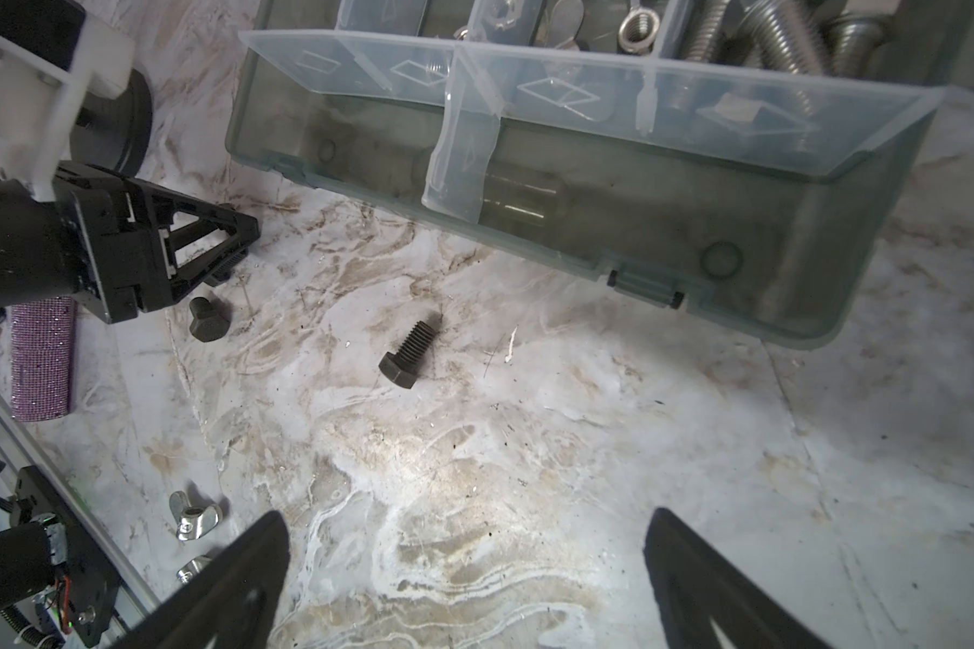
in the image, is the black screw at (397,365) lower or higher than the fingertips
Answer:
The black screw at (397,365) is higher in the image.
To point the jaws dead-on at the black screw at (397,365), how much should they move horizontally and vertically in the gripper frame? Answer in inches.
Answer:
The sideways and vertical offset from the gripper's axis to the black screw at (397,365) is 1.6 in left and 0.8 in down.
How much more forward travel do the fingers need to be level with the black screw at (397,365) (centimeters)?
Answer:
I'd say 10.5 cm.
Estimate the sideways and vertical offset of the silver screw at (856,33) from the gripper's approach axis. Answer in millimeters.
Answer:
Move the gripper 136 mm right and 115 mm up.
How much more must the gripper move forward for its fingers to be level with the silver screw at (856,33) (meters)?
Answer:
Approximately 0.095 m.
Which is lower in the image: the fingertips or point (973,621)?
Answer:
In the image, point (973,621) appears lower than the fingertips.
